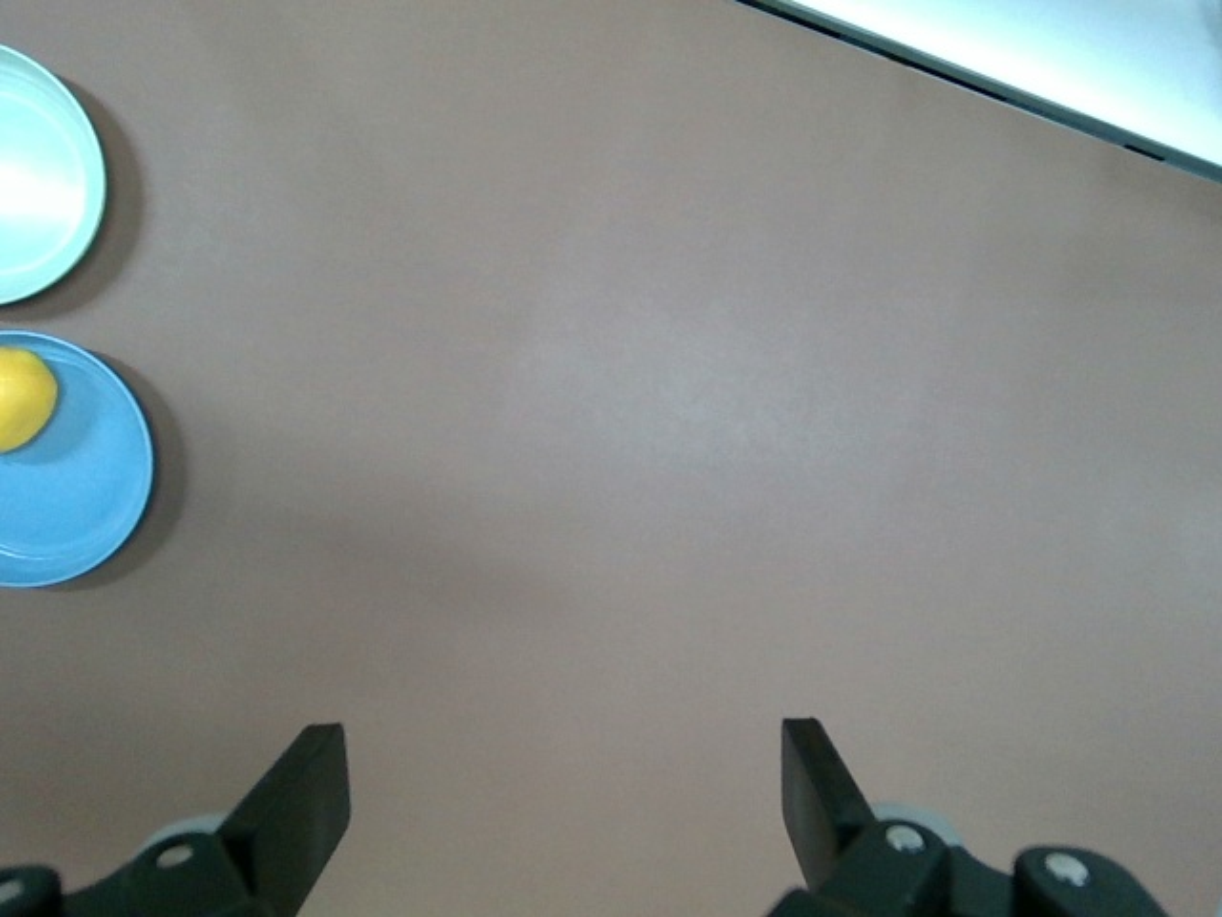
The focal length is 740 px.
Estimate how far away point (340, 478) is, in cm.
60.9
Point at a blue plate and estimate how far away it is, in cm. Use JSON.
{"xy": [86, 503], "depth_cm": 58.5}
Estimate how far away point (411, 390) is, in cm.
61.0
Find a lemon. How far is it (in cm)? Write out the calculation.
Pixel: (21, 400)
Endpoints: (29, 350), (29, 440)
Size in pixels = 440 - 350 = 90 px
True size ~ 6.8 cm
Distance from the camera = focal length * true size / size in pixels = 740 * 6.8 / 90 = 55.9 cm
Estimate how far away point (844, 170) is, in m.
0.625
